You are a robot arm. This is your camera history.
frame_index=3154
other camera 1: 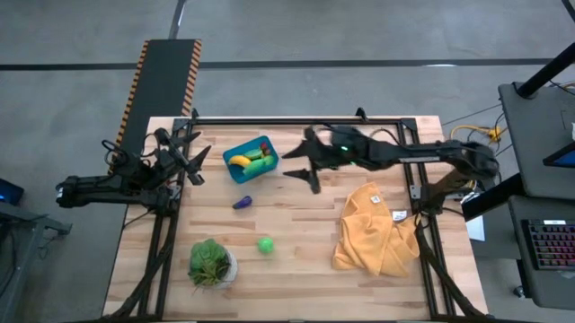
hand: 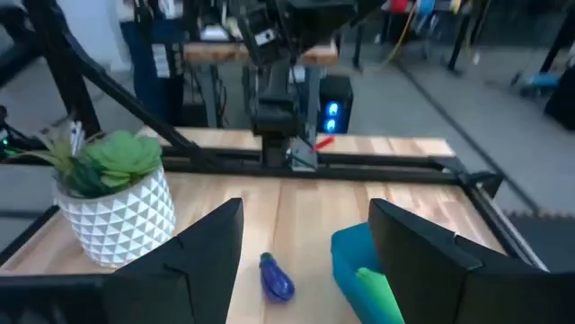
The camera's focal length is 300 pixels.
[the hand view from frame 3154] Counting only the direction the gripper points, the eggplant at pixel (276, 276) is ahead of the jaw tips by 19 cm.
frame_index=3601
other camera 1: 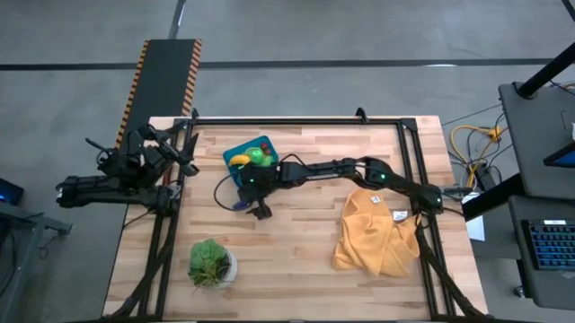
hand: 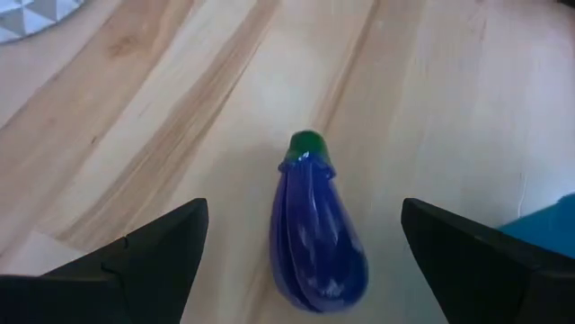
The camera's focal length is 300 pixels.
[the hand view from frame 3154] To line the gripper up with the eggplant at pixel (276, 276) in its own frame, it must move 21 cm down.
